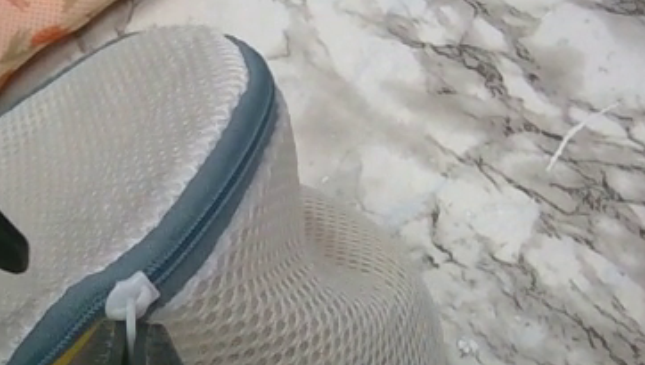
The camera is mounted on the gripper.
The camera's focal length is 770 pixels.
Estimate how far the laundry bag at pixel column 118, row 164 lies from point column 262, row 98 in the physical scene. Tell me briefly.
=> Approximately 0.037 m.
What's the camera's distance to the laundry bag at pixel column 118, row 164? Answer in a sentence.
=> It's roughly 0.177 m from the lens.
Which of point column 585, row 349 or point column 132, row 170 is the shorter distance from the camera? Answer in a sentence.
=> It's point column 132, row 170.
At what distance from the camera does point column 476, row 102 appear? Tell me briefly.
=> Maybe 0.364 m.
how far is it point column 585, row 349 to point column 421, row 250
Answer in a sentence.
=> I'd say 0.071 m.
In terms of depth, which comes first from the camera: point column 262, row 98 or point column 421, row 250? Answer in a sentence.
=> The nearer one is point column 262, row 98.
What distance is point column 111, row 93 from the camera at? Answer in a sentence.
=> The camera is 0.201 m from point column 111, row 93.
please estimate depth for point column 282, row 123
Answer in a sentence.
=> That's 0.186 m.
